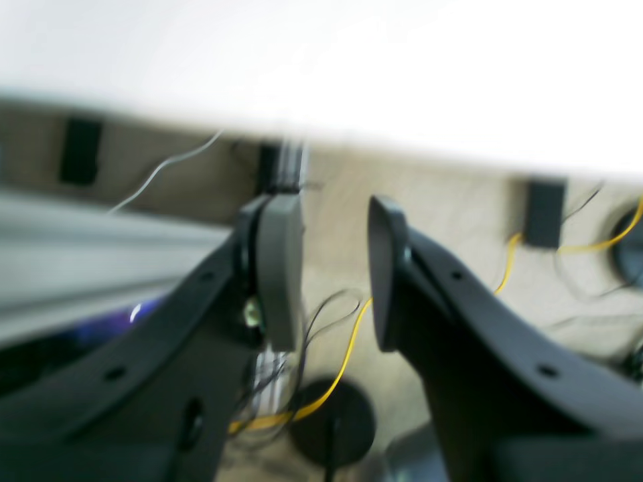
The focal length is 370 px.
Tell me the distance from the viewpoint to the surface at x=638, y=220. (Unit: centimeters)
87.8 centimeters
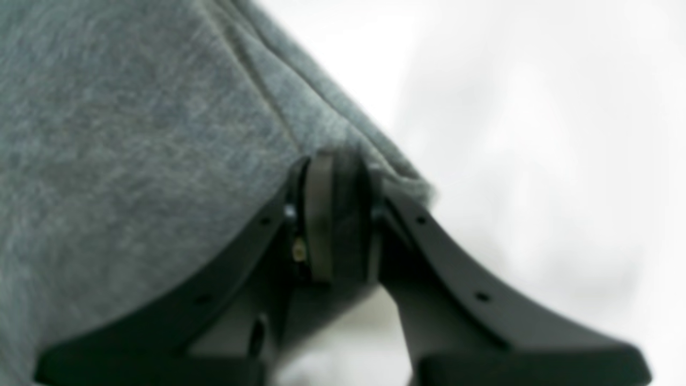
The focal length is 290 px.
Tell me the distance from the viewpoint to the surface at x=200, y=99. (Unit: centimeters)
12.6 centimeters
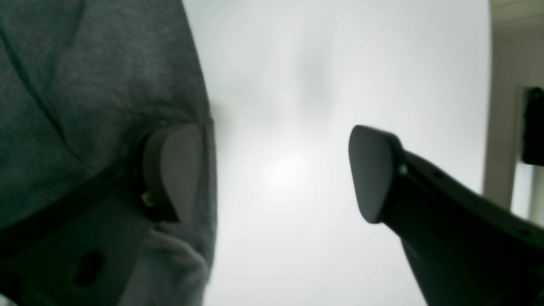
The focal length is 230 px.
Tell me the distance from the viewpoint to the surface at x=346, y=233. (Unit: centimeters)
24.9 centimeters
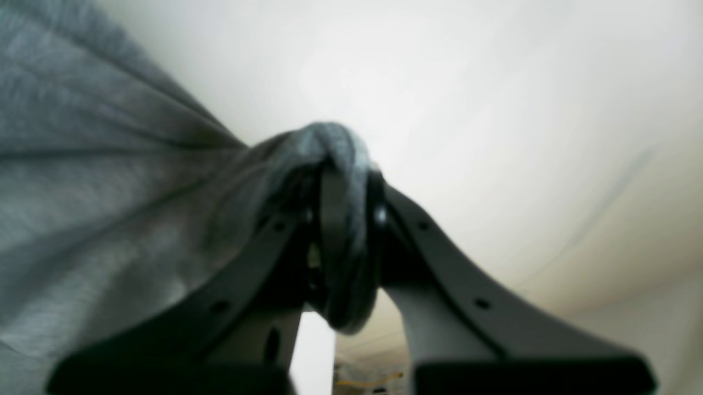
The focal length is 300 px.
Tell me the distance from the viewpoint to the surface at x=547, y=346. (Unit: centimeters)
4.9 centimeters
